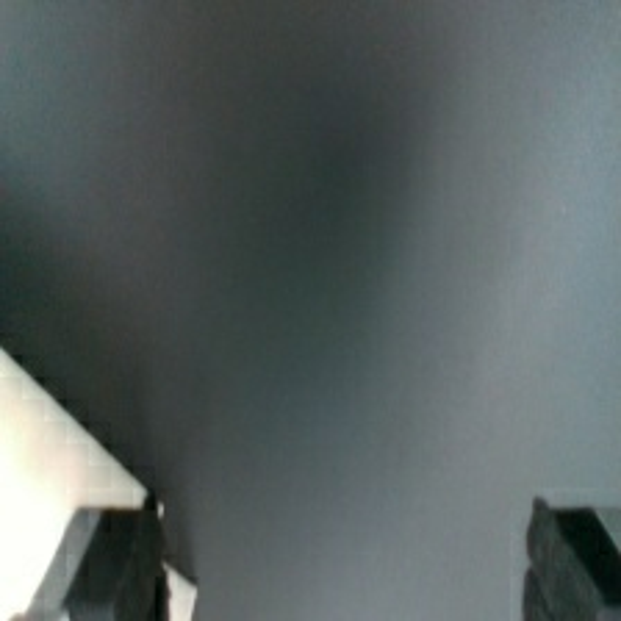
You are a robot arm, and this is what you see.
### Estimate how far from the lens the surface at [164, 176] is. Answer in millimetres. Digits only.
148

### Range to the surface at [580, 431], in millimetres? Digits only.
168

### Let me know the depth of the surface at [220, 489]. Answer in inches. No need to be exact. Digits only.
7

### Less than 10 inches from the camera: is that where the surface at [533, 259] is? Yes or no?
Yes.

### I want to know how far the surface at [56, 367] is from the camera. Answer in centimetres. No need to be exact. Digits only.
16

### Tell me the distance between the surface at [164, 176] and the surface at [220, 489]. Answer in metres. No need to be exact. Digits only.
0.07

